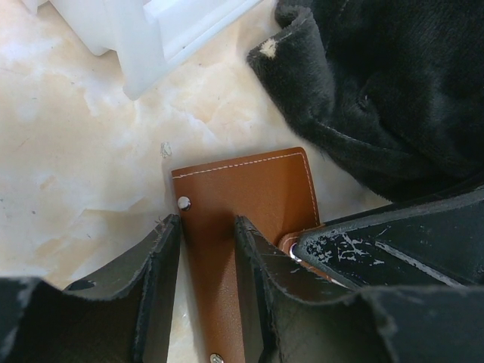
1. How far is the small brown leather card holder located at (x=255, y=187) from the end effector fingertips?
roughly 1.4in
